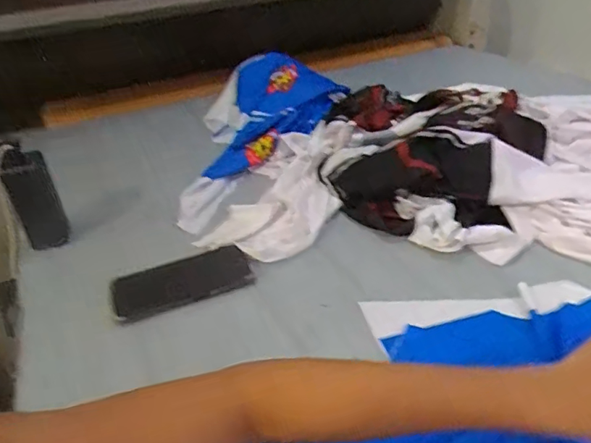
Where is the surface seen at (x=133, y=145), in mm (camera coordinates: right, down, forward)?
(-427, -201, 1251)

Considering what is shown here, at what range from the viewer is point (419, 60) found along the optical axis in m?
1.449

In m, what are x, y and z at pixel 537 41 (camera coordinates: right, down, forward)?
(0.756, -0.564, 1.487)

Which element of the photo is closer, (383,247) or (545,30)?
(383,247)

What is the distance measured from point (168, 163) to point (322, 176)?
2.160 ft

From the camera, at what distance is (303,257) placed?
638mm

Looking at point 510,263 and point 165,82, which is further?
point 165,82

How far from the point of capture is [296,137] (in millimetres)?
878

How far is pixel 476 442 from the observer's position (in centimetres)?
38.6

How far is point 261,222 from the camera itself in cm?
69.1

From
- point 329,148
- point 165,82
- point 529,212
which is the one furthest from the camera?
point 165,82

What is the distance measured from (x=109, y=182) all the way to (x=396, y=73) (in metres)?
0.887

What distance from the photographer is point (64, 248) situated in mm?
708

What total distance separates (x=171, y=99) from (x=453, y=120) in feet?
2.674

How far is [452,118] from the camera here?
75.9cm

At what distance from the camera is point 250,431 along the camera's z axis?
319mm

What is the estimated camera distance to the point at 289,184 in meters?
0.764

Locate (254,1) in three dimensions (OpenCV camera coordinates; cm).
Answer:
(-11.1, -59.9, 129.4)

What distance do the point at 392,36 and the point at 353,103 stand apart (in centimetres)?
80.0

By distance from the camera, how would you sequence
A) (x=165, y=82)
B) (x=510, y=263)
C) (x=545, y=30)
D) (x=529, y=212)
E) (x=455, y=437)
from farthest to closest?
(x=545, y=30) → (x=165, y=82) → (x=529, y=212) → (x=510, y=263) → (x=455, y=437)

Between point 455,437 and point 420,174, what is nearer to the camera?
point 455,437

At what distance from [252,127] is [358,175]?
0.931 feet

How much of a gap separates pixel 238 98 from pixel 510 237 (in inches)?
24.12
